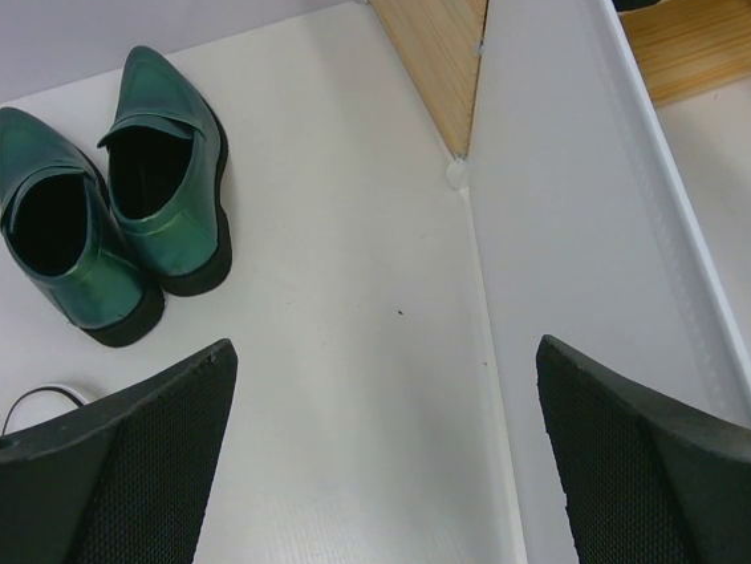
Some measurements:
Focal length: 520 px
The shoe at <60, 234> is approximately 8.2 cm in width.
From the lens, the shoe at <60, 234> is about 44.9 cm away.
